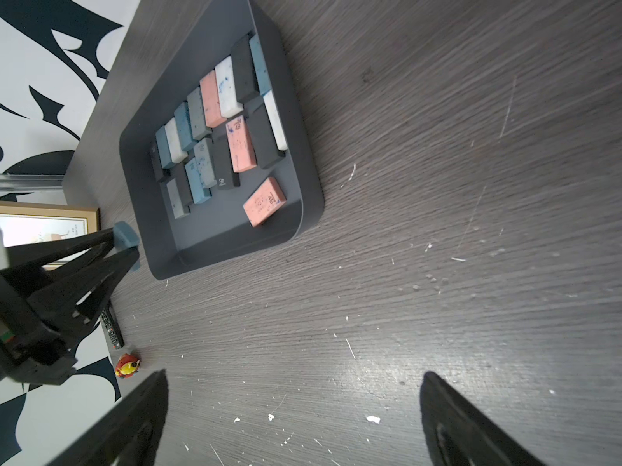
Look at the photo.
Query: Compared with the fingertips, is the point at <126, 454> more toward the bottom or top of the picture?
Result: bottom
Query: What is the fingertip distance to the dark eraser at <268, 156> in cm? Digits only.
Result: 18.4
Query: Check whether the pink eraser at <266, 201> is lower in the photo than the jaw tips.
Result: no
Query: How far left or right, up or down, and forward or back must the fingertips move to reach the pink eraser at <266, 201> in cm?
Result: 3.4 to the left, then 0.4 up, then 16.9 forward
